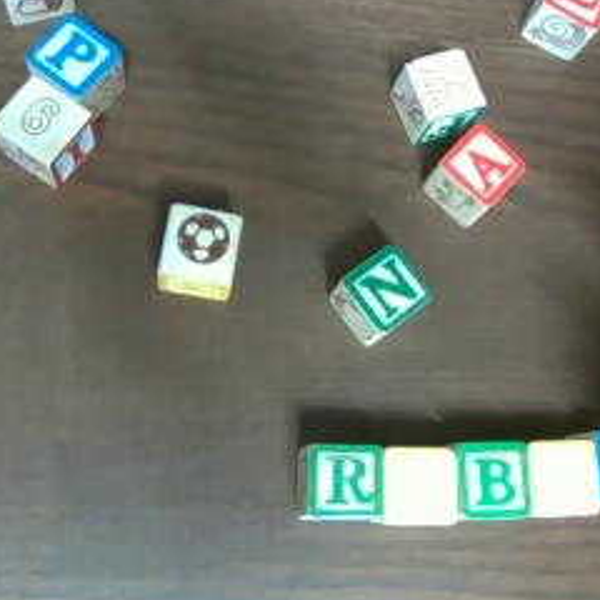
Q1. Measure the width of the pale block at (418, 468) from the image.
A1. 29 mm.

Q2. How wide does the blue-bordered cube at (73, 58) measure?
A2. 38 mm.

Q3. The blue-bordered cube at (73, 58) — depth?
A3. 340 mm.

